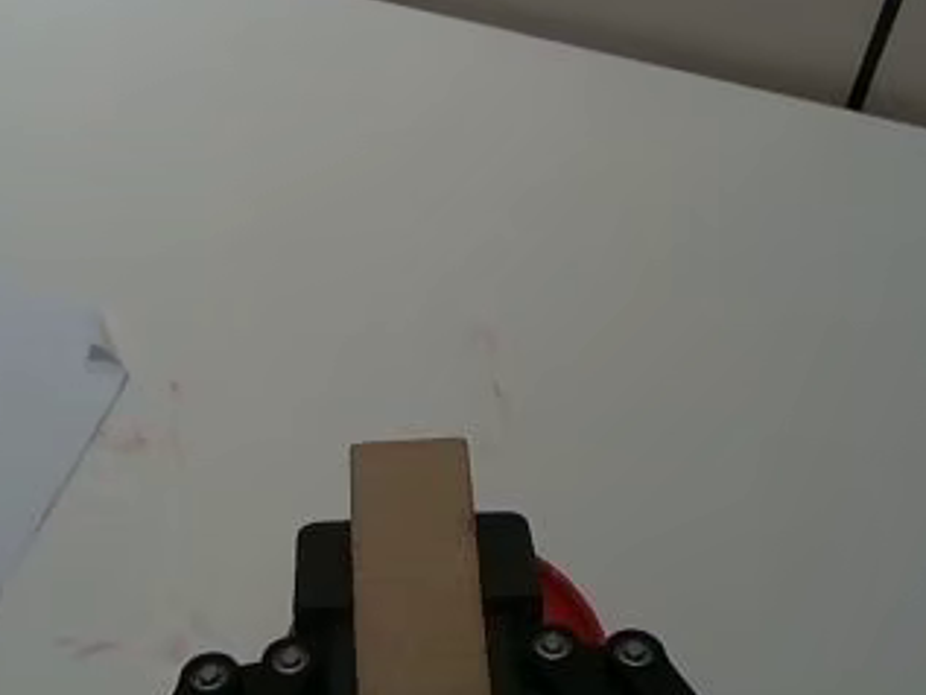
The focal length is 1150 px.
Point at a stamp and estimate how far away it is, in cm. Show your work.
Location: (416, 603)
Opposite edges: (355, 616), (484, 609)
Apparent size = √((484 − 355)² + (616 − 609)²) = 129 px
True size ≈ 1.7 cm
Depth = focal length × true size ÷ apparent size = 1150 × 1.7 ÷ 129 = 15.2 cm
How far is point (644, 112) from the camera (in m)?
0.33
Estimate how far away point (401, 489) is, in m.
0.17
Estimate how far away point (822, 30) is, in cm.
33.0
